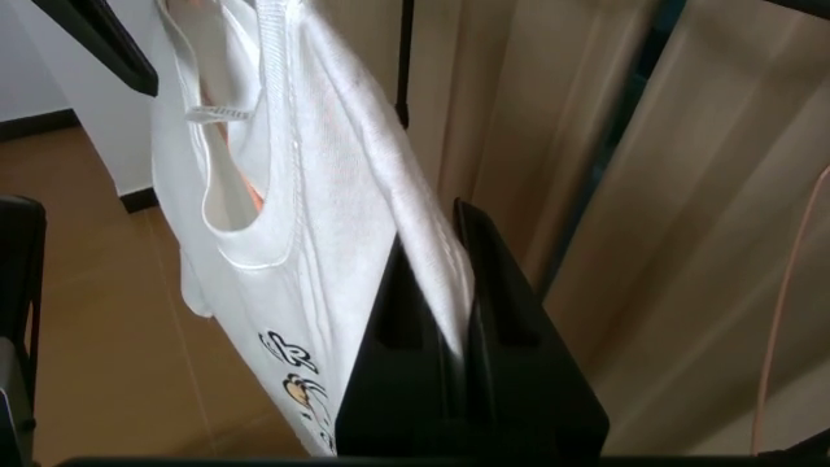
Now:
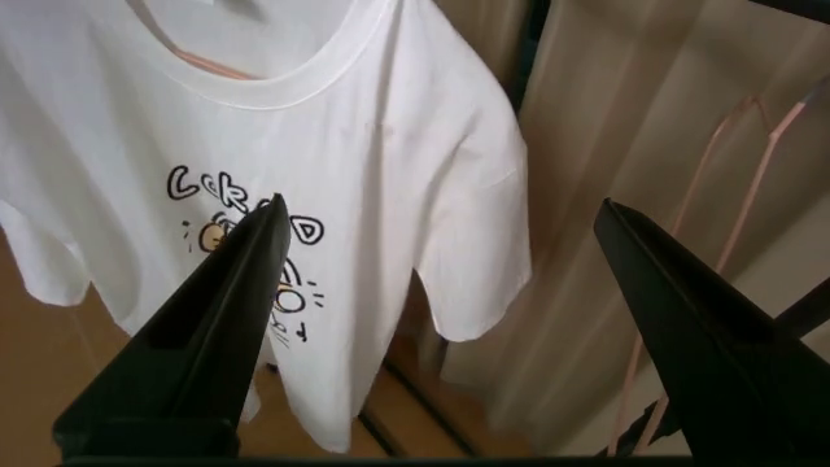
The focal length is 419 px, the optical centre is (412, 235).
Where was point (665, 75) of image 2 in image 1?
[789, 119]
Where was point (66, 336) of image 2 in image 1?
[160, 310]
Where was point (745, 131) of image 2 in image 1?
out of view
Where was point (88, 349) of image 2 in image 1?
[177, 324]
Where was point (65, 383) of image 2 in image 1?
[155, 351]
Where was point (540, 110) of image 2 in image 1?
[640, 144]
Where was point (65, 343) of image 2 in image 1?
[159, 315]
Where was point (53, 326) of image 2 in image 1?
[151, 299]
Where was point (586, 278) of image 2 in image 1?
[671, 319]
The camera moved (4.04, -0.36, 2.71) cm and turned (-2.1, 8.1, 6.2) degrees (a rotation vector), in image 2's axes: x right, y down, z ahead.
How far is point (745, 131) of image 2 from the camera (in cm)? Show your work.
Match in image 1: out of view, so can't triangulate
Depth by eye ≈ 45.8 cm
